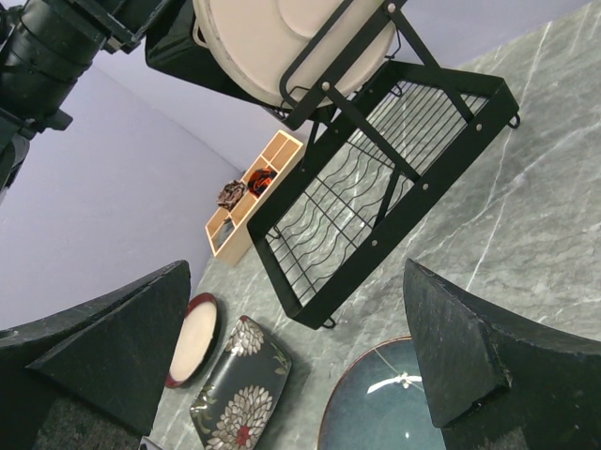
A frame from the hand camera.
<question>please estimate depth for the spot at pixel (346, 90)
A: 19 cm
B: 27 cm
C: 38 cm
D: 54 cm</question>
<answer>C</answer>
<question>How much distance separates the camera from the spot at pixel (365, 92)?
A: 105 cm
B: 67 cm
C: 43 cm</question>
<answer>B</answer>
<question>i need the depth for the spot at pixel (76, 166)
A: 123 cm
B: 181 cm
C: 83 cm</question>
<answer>C</answer>
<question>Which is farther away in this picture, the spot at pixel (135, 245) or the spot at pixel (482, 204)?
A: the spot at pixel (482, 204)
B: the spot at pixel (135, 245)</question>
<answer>B</answer>
